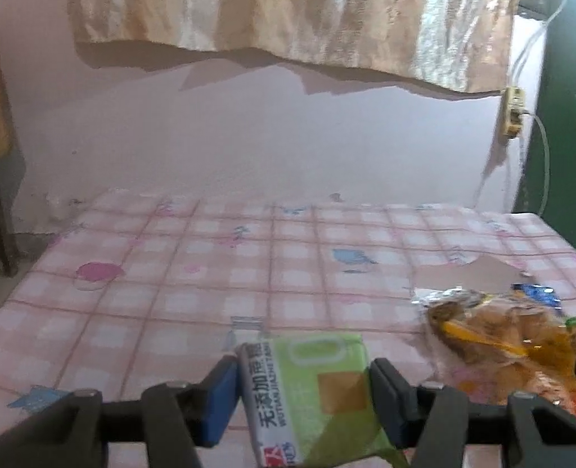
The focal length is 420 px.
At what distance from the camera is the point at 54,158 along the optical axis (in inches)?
43.68

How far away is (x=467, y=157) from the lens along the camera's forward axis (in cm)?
121.3

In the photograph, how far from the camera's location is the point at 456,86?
109.5 centimetres

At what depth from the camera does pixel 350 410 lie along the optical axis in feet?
0.400

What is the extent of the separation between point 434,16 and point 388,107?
30.4 centimetres

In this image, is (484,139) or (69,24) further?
(484,139)

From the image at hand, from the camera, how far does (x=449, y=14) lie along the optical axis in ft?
3.288

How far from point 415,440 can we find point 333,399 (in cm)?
3.6

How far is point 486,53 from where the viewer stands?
105.2 cm

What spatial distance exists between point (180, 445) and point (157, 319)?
37.5 centimetres

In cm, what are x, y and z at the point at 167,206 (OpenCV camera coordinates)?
(-20.2, -4.9, 68.8)

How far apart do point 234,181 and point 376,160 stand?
1.368 feet

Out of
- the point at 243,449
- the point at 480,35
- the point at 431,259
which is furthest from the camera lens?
the point at 480,35

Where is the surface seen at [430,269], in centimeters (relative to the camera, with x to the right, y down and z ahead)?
(18.7, 4.6, 53.1)

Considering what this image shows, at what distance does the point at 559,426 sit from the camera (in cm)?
7.1

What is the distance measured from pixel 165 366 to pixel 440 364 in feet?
0.882

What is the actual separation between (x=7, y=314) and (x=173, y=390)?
41.8 centimetres

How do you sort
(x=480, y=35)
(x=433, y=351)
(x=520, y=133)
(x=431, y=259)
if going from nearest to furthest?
(x=433, y=351), (x=431, y=259), (x=480, y=35), (x=520, y=133)

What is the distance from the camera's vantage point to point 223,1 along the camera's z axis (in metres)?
0.958

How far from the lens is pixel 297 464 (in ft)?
0.364

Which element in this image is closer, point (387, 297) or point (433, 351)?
point (433, 351)

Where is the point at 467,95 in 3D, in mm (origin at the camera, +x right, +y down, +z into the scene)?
(527, -421, 1123)

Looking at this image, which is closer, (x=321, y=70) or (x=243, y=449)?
(x=243, y=449)
